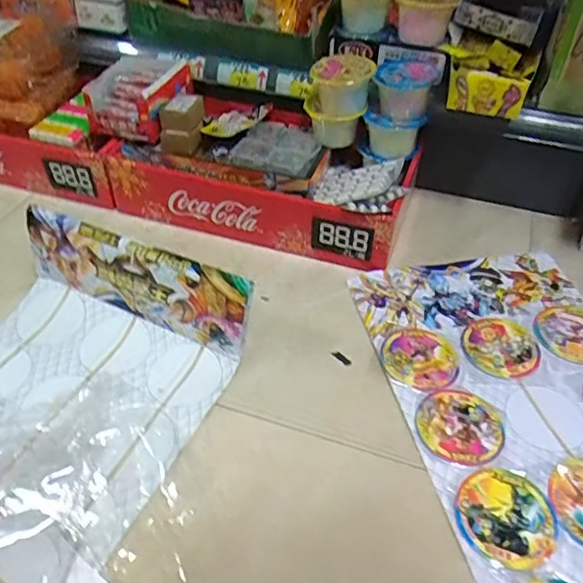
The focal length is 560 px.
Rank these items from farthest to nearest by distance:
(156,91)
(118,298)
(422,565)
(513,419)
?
(156,91) → (118,298) → (513,419) → (422,565)

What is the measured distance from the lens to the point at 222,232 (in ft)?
2.889

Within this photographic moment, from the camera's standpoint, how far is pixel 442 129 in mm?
866

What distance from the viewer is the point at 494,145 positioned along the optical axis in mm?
863

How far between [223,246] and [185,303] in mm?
185

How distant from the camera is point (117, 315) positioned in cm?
74.7

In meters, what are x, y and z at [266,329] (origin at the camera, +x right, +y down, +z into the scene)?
(-0.033, 0.051, 0.747)

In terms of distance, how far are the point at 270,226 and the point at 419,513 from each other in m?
0.451

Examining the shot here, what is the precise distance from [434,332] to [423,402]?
0.120 m

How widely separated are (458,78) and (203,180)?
1.267ft

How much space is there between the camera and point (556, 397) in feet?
2.232

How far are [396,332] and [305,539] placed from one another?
0.291m

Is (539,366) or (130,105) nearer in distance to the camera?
(539,366)

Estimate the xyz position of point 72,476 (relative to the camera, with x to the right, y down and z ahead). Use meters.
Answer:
(-0.203, 0.172, 0.522)

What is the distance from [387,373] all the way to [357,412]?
7.0 centimetres

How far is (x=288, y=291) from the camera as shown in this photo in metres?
0.818

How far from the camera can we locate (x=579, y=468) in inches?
23.58

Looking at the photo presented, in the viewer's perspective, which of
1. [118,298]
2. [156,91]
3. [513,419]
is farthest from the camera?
[156,91]

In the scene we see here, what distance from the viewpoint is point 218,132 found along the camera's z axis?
911 millimetres

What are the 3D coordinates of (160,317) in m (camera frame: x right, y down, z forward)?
(-0.168, 0.033, 0.720)

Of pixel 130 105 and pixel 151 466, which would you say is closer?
pixel 151 466

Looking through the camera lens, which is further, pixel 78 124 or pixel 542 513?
pixel 78 124

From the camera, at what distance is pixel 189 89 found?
947 mm
